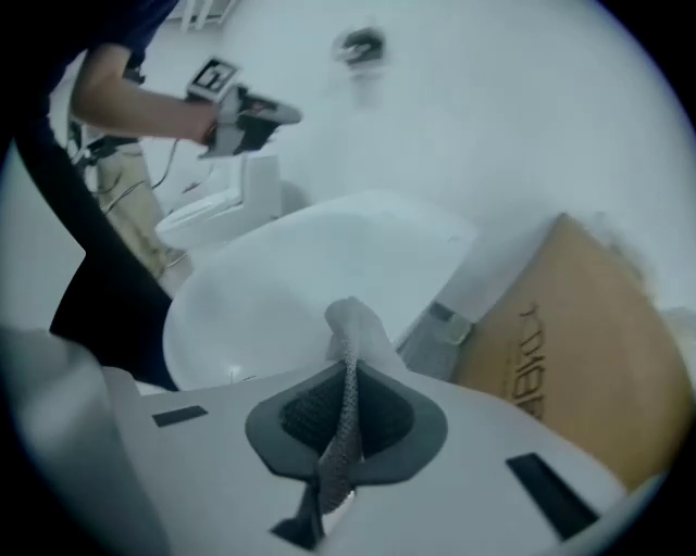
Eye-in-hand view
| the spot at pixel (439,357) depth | 0.727 m. |
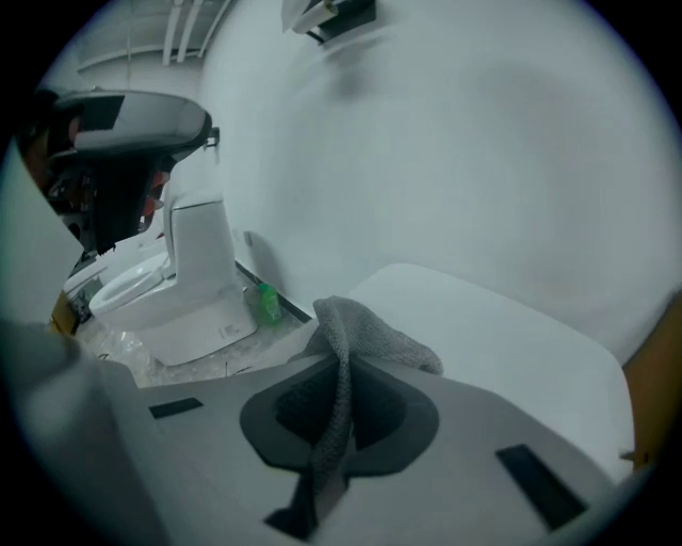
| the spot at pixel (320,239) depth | 0.497 m. |
